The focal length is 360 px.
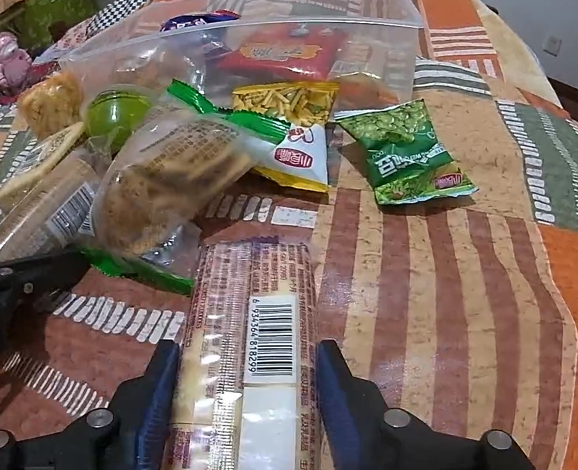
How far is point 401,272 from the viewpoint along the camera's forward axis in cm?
14.3

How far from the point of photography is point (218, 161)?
0.475 ft

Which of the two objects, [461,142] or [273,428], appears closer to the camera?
[273,428]

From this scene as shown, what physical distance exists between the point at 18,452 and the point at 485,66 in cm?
58.3

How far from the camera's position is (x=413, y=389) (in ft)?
0.350

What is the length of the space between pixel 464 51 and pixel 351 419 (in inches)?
21.80

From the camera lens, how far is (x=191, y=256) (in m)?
0.143

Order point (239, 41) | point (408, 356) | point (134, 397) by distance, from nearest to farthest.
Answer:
point (134, 397), point (408, 356), point (239, 41)

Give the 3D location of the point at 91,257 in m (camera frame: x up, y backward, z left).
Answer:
(-0.009, -0.152, 0.094)

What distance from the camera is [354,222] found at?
16.4 cm

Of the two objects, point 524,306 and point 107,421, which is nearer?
point 107,421

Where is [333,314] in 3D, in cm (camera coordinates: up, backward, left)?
(-3.0, -13.1, -1.7)

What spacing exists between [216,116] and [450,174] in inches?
4.71

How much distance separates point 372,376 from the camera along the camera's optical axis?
11.2 cm

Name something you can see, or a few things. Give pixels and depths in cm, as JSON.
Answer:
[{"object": "purple-printed cracker pack", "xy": [248, 377], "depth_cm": 9.4}, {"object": "patchwork cloth", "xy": [514, 286], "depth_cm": 13.4}]

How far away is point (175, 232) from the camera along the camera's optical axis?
13.9 centimetres

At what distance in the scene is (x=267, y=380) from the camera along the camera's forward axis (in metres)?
0.094

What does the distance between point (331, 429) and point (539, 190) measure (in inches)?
7.41
